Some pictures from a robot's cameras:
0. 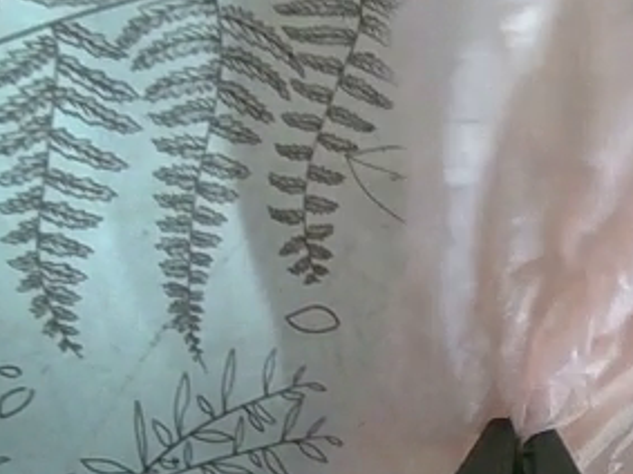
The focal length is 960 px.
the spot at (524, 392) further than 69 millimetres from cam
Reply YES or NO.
YES.
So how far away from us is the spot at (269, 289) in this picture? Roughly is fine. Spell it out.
One hundred sixty millimetres.
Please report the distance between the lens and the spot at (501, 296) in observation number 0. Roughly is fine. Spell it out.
One hundred sixty-nine millimetres.
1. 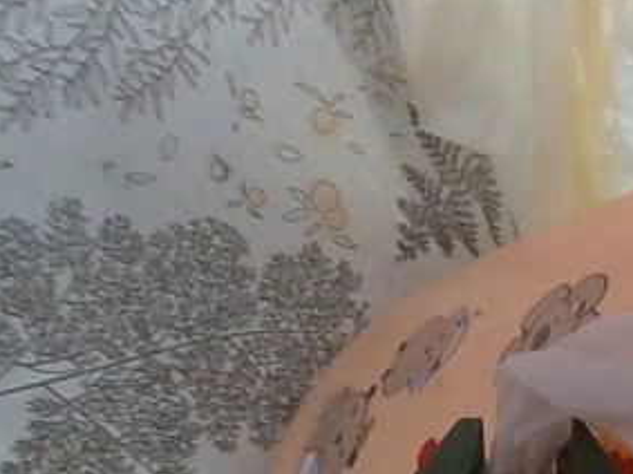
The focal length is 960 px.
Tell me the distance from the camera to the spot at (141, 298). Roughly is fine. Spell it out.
Two hundred seventy-three millimetres.
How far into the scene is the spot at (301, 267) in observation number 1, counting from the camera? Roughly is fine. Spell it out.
Three hundred three millimetres.
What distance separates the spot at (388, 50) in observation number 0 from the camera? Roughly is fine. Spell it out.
One hundred sixty-nine millimetres.
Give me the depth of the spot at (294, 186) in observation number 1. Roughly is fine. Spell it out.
Three hundred three millimetres.
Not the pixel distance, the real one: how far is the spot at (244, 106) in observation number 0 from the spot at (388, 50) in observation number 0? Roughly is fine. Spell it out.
Twenty-eight millimetres.
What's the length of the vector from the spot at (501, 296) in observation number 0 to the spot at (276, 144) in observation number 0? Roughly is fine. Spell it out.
Forty-seven millimetres.
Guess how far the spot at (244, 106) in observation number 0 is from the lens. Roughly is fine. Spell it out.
One hundred fifty-eight millimetres.
